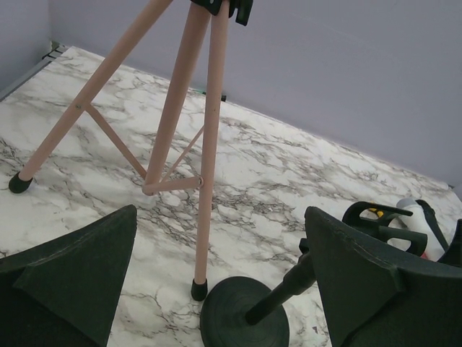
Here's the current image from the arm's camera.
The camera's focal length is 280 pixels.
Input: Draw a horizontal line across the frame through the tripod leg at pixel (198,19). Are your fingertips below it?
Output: yes
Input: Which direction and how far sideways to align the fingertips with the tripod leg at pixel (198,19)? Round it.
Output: left: 2 centimeters
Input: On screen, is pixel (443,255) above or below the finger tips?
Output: below
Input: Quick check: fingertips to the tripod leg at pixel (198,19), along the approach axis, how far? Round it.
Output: about 17 centimeters
